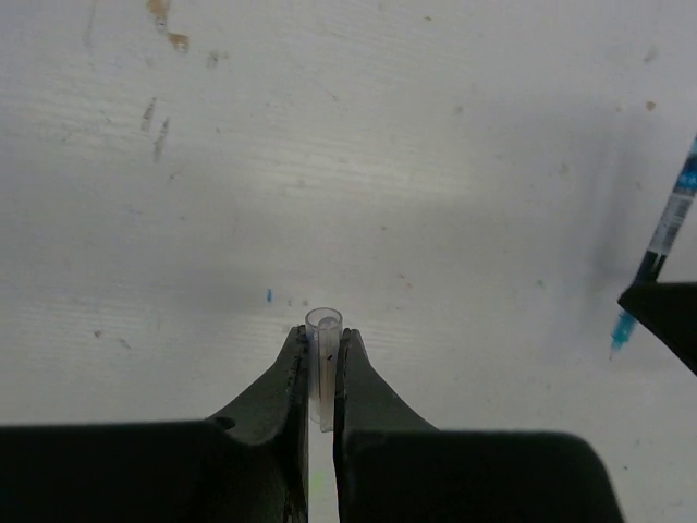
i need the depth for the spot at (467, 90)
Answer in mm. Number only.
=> 217
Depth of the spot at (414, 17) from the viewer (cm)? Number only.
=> 20.2
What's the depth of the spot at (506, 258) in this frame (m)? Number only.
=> 0.243
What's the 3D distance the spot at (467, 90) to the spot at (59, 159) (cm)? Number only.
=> 19.0
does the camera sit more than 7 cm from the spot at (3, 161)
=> Yes
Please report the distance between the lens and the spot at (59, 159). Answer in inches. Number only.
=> 6.8
